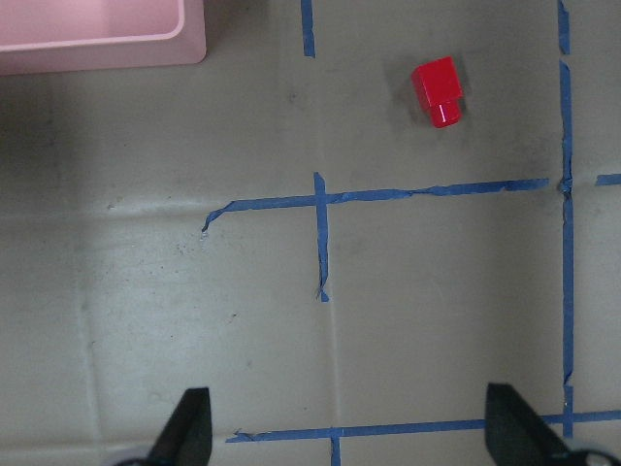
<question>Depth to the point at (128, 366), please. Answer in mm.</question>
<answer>Approx. 464 mm</answer>
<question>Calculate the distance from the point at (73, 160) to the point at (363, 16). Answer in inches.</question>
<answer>Approx. 12.3 in</answer>
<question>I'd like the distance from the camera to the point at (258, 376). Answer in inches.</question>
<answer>Approx. 18.2 in</answer>
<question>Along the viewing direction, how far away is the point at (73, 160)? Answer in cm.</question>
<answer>Approx. 44.0 cm</answer>
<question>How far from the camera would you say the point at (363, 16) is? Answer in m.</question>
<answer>Approx. 0.421 m</answer>
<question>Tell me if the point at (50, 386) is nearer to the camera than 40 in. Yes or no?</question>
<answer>Yes</answer>
